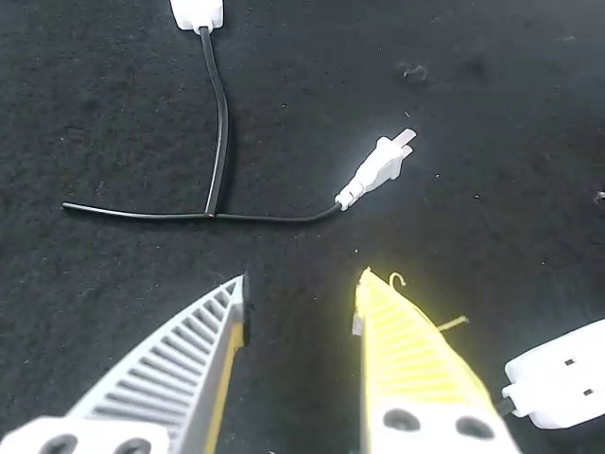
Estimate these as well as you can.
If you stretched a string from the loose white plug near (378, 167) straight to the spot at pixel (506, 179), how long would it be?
3.2 inches.

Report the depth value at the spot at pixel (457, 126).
10.1 inches.

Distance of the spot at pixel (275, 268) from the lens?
7.7 inches.

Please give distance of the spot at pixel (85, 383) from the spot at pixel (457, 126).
9.1 inches.

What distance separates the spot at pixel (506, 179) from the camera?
9.5 inches.

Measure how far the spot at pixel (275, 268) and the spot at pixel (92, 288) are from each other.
3.1 inches.

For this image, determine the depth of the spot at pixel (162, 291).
7.2 inches.

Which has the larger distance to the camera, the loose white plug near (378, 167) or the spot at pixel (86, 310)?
The loose white plug near (378, 167).

